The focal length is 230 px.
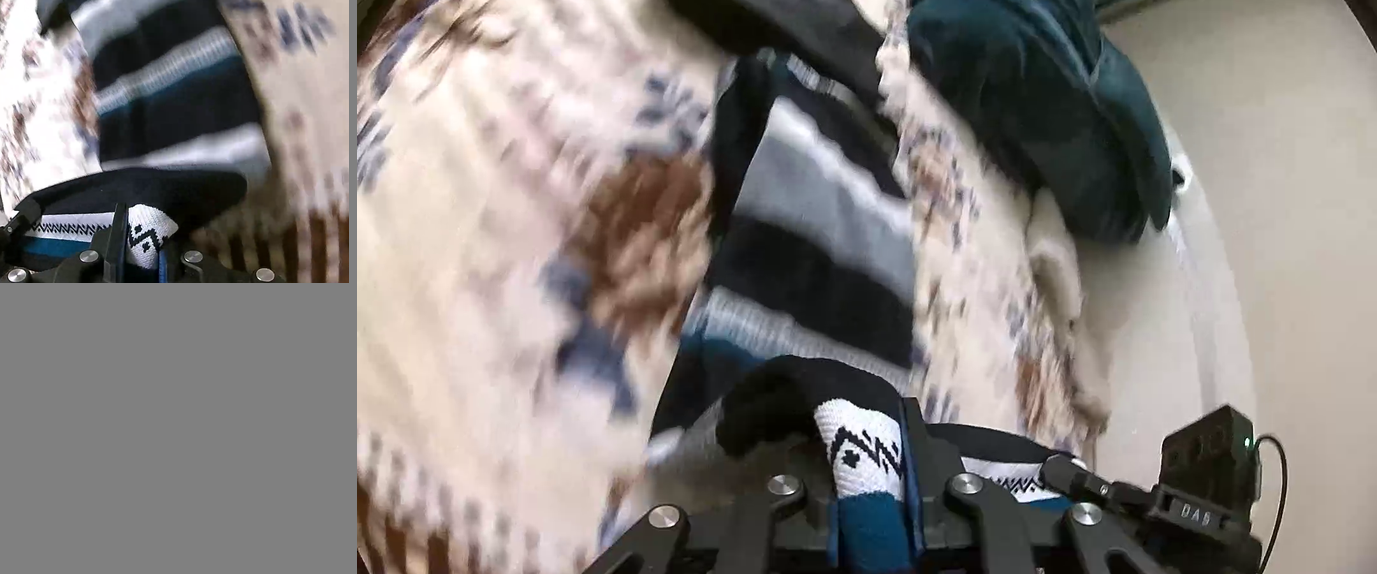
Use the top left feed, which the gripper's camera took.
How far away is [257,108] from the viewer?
243 millimetres

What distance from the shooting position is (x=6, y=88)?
0.775 m

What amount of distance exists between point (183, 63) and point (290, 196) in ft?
0.673

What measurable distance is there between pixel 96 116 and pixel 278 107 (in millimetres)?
312

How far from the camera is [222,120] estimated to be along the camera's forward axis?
25.5 centimetres

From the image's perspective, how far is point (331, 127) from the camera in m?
0.209

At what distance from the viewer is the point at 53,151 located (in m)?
0.502

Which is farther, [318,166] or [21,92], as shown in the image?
[21,92]

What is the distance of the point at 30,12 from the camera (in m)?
0.691

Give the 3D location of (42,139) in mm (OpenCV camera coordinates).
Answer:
(-346, -8, 539)

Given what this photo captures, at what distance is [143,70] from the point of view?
31.7 centimetres

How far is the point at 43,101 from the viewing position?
0.549m

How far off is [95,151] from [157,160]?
0.562 feet

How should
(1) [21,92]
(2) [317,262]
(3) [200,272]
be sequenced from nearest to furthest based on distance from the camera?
(3) [200,272] → (2) [317,262] → (1) [21,92]

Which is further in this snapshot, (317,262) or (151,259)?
(317,262)

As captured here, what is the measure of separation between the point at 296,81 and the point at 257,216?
16.1cm

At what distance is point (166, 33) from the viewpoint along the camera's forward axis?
299 millimetres

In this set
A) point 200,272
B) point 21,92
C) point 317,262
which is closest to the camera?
point 200,272

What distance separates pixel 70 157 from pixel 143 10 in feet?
1.075

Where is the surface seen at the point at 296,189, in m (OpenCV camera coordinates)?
(0.137, 0.051, 0.228)

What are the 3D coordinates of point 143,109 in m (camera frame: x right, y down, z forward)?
(-0.042, -0.044, 0.314)

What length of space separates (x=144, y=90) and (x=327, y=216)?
0.282 metres

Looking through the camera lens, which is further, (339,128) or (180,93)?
(180,93)
